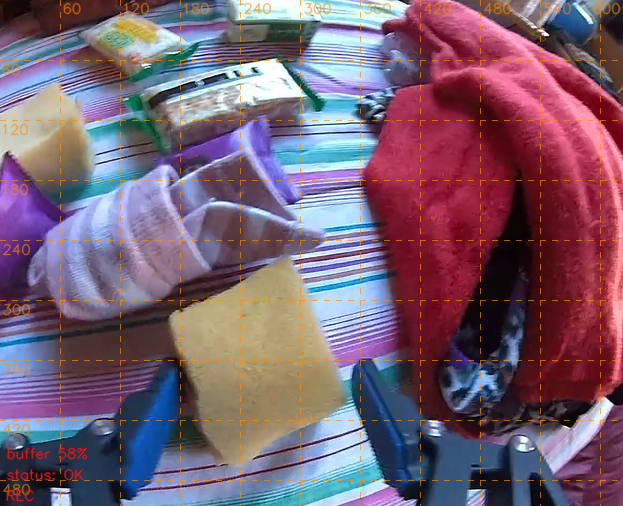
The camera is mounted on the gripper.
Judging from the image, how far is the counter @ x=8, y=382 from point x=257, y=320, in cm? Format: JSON {"result_cm": 13.9}
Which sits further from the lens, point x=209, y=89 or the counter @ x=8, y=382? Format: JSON {"result": "point x=209, y=89"}
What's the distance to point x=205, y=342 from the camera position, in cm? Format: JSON {"result_cm": 10.3}
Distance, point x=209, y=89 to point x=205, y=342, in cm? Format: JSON {"result_cm": 14.8}
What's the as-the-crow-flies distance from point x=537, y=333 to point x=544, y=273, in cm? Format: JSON {"result_cm": 2.7}
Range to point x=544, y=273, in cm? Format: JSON {"result_cm": 12.0}
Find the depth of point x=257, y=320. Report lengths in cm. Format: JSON {"result_cm": 11.3}
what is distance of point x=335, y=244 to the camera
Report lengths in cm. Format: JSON {"result_cm": 17.4}
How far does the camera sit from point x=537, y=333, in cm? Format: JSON {"result_cm": 11.9}
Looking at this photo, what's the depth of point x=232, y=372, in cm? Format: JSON {"result_cm": 10.1}
